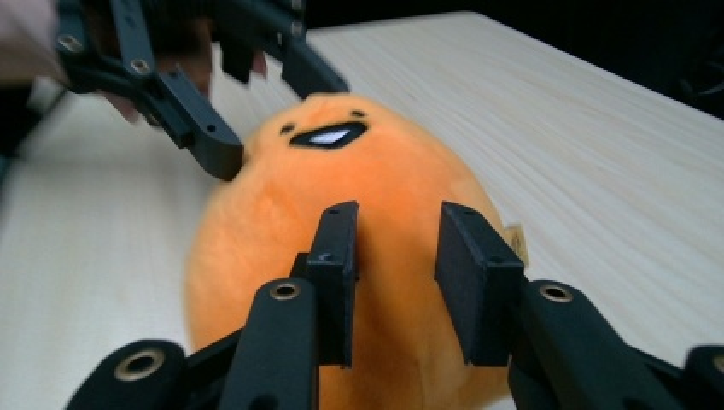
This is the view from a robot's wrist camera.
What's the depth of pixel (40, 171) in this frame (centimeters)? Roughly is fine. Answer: 29 cm
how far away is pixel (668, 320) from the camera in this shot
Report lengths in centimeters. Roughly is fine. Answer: 20 cm
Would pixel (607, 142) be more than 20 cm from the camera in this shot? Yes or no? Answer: Yes
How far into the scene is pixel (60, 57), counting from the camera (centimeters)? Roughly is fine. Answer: 13 cm
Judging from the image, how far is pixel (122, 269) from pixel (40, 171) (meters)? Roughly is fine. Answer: 0.14 m
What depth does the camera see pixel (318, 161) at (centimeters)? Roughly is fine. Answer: 13 cm
